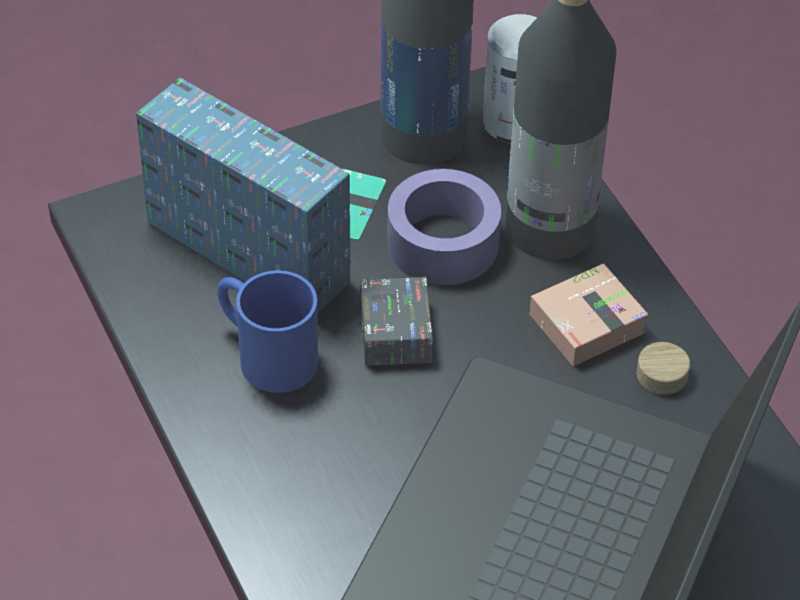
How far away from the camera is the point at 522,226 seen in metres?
2.060

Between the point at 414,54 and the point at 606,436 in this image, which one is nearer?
the point at 606,436

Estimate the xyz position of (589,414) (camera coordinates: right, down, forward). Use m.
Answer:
(0.170, 0.103, 1.937)

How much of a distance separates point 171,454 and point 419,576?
263 mm

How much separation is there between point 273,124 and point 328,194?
1.382 metres

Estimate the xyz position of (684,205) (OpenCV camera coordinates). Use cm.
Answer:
(42.0, -14.0, 319.3)

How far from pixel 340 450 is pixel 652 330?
0.323 m

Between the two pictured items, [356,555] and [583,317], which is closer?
[356,555]

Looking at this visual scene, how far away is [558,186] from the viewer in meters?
2.001

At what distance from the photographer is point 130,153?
10.659 ft

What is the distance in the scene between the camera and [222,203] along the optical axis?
6.537ft

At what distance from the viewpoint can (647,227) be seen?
10.374 ft

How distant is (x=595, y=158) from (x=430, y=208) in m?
0.192

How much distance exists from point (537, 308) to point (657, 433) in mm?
172

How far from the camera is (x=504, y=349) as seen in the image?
78.82 inches

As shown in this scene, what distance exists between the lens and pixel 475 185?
2075 millimetres

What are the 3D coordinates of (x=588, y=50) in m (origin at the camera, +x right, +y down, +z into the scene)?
(0.165, -0.219, 1.896)

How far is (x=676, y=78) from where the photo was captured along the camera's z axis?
337.4 cm

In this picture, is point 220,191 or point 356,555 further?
point 220,191

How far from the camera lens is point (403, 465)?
1912mm

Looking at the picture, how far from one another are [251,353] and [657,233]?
1.329m
